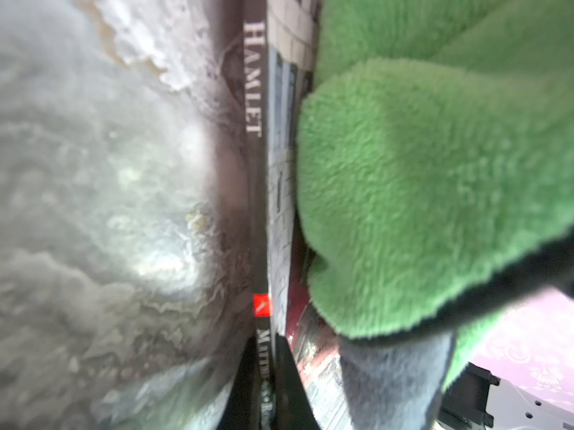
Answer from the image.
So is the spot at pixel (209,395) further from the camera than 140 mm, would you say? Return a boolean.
false
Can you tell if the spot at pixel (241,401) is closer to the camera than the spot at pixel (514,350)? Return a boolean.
true
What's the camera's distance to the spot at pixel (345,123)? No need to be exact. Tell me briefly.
It's 61 mm away.
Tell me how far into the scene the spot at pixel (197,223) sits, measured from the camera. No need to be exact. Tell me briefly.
Close to 62 mm.
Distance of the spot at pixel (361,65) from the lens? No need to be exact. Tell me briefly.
61 mm or so.
